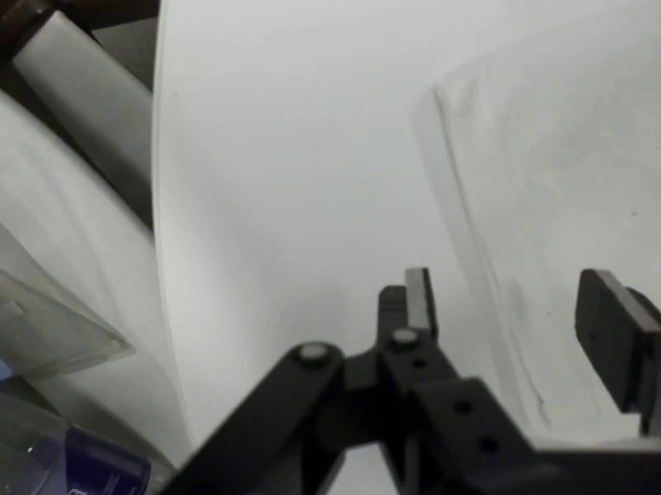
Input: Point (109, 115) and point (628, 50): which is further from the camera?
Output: point (109, 115)
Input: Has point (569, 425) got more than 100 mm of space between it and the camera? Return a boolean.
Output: true
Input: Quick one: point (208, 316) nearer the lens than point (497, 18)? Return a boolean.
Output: false
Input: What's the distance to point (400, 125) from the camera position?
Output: 199 mm
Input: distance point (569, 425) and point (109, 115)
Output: 462 mm
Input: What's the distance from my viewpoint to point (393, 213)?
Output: 211 mm
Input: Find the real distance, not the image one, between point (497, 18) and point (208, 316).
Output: 155 mm
